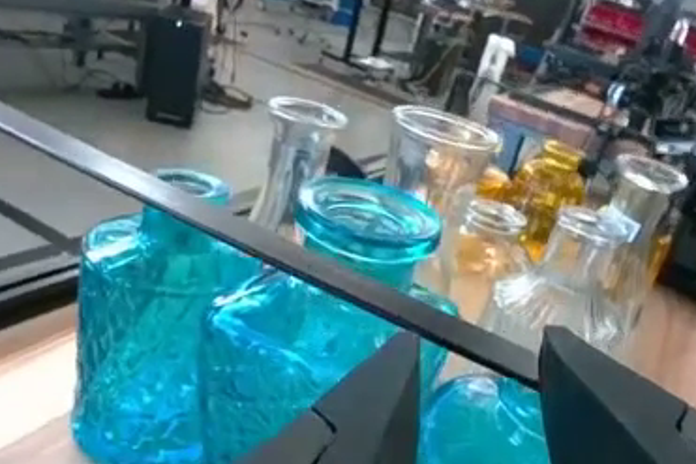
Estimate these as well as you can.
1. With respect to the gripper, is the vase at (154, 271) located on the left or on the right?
Left.
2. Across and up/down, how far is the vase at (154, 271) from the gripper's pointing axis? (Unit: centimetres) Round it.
Left by 11 cm / down by 2 cm.
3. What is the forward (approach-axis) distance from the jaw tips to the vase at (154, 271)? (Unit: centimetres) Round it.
10 cm.
